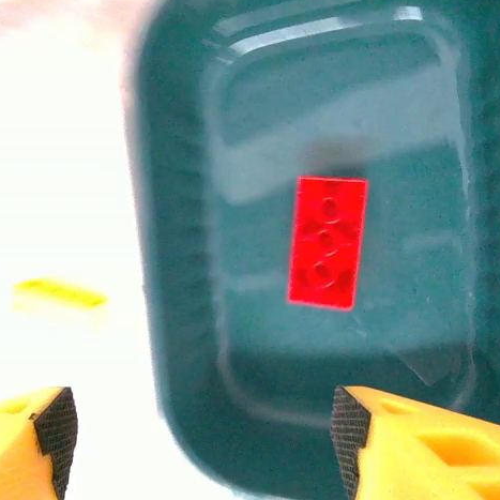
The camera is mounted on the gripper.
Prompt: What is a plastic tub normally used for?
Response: It is normally used for holding or storing things.

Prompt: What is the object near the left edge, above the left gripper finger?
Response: It is a small, yellow, elongated piece that looks like a toy brick.

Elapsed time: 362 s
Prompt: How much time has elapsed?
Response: 362 seconds

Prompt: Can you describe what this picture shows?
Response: A red toy brick lies upside down inside a dark teal plastic tub. A small yellow piece sits on the bright white surface to the left of the tub. Two yellow gripper fingers with black textured pads reach in from the bottom of the view.

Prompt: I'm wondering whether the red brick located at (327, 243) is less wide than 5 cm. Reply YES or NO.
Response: YES.

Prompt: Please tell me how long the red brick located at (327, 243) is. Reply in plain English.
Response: Roughly 6.6 cm at its longest.

